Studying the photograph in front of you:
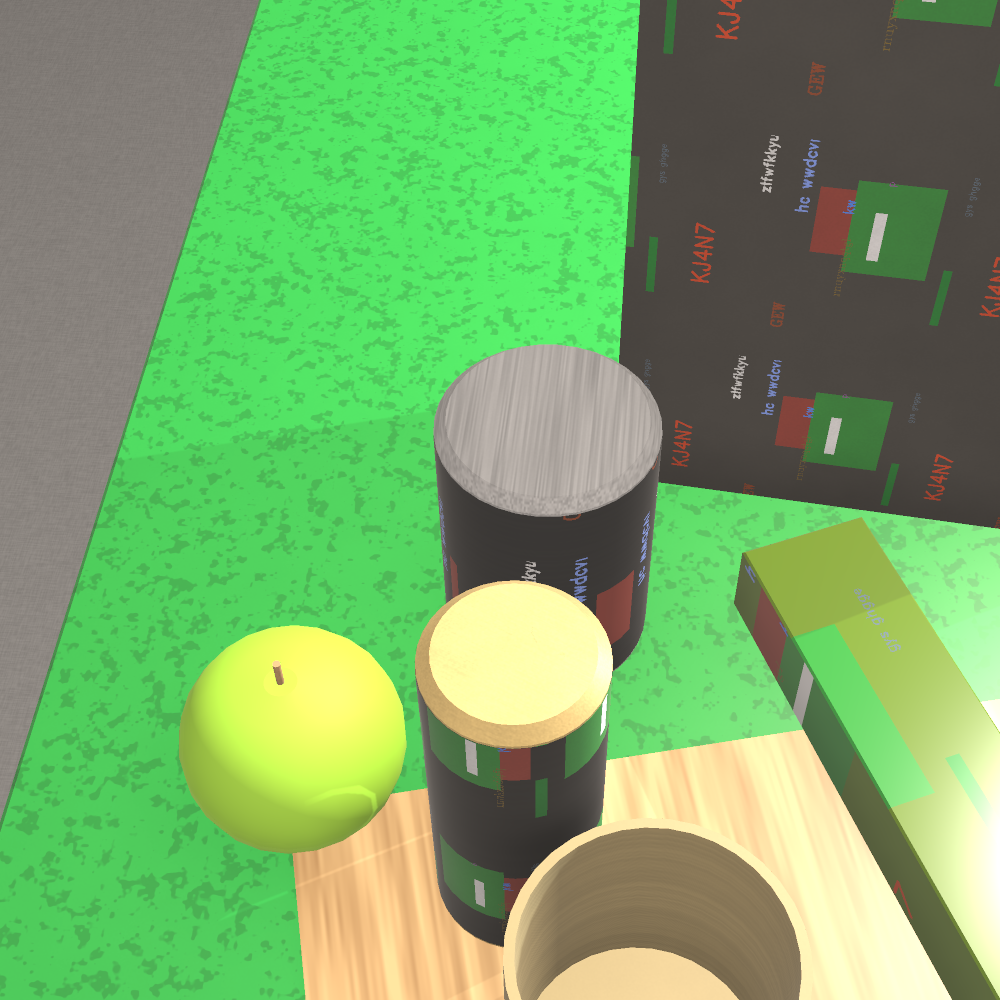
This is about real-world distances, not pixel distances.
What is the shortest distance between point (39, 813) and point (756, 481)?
294 mm

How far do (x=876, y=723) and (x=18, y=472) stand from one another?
1255 millimetres

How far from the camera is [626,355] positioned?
1.888ft

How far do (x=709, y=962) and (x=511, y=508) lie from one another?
15.5cm

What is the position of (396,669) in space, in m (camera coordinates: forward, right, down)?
(0.574, -0.038, 0.062)

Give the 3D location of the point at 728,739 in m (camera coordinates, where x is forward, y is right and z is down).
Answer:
(0.553, 0.081, 0.085)

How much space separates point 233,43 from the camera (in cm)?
207.3

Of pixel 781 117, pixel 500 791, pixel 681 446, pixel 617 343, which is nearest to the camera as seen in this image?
pixel 500 791

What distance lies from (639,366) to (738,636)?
0.107 m

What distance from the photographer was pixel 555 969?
1.600ft

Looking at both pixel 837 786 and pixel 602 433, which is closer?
pixel 602 433

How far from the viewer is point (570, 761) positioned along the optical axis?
0.417 metres

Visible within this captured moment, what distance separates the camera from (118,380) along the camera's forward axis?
5.526 feet

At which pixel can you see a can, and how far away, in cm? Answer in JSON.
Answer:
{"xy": [510, 739], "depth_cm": 40.2}

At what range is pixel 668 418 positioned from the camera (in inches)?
23.51

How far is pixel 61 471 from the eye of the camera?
1.604 meters

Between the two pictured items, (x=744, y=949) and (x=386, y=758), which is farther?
(x=386, y=758)

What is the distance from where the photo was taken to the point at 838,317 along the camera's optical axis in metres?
0.541
